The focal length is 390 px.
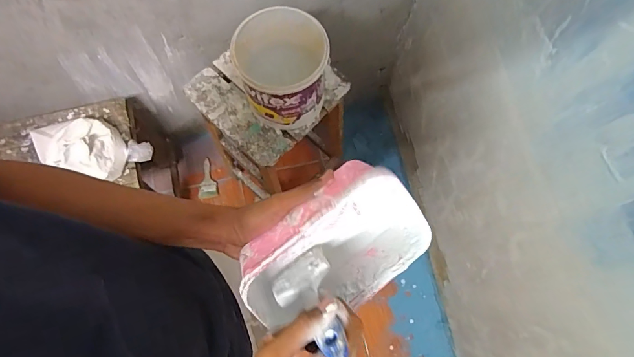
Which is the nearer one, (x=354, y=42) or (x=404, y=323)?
(x=354, y=42)

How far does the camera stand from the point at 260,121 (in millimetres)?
879

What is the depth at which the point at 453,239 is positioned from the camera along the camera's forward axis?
1126 millimetres

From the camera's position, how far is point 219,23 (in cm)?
101.8

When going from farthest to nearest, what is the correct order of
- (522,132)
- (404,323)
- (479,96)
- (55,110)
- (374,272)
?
(404,323) > (55,110) > (479,96) > (522,132) > (374,272)

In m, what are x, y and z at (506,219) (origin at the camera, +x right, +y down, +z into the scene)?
(0.426, 0.092, 0.867)

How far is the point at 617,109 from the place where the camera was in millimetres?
536

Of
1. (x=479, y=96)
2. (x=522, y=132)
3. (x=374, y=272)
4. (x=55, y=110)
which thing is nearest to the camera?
(x=374, y=272)

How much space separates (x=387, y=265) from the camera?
1.323 ft

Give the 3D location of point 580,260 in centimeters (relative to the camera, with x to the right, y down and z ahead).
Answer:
(45.5, 14.1, 66.6)

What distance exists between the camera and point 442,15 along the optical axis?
98.2cm

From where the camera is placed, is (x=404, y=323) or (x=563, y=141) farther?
(x=404, y=323)

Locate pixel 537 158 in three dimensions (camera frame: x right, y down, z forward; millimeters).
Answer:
(410, -38, 718)

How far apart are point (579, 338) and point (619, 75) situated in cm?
47.0

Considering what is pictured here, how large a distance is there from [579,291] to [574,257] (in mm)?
61

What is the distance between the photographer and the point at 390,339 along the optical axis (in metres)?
1.387

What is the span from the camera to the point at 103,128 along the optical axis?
41.48 inches

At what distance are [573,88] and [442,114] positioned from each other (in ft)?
1.474

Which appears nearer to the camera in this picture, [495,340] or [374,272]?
[374,272]

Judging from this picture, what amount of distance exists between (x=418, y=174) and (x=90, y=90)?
3.528 feet

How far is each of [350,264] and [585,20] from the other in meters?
0.493

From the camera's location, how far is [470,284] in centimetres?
109.1

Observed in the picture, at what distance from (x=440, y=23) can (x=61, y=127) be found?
3.484 feet
